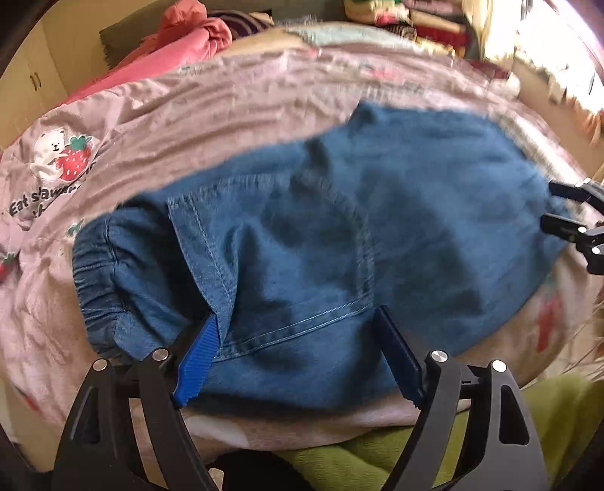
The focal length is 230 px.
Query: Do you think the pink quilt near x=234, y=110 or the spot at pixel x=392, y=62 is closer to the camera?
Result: The pink quilt near x=234, y=110
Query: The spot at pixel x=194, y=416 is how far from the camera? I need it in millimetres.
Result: 90 mm
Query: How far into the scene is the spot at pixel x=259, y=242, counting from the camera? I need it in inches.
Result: 4.7 in
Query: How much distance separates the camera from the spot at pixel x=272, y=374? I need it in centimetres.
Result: 9.0 cm
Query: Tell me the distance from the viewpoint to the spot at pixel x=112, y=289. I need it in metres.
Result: 0.090 m
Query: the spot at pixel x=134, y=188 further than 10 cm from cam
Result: Yes
